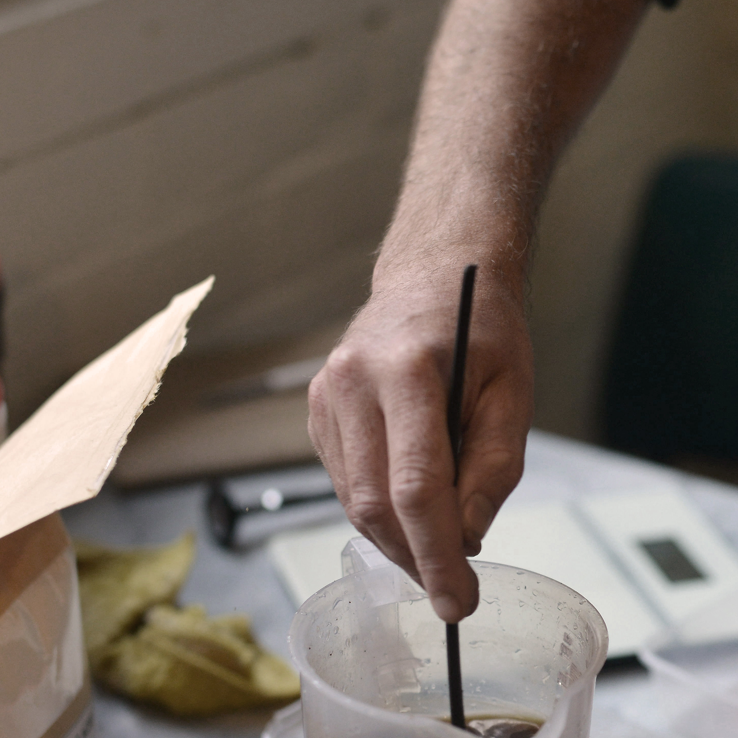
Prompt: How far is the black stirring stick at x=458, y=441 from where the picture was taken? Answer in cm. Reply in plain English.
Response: Approximately 80.5cm.

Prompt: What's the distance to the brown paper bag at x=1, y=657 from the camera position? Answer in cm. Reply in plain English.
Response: Looks like 85.1cm.

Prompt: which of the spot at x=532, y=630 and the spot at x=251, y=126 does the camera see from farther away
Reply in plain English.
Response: The spot at x=251, y=126 is deeper.

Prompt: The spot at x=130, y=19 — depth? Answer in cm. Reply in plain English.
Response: The spot at x=130, y=19 sits about 120.7cm away.

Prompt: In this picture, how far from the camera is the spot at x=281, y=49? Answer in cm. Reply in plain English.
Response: 134.4cm.

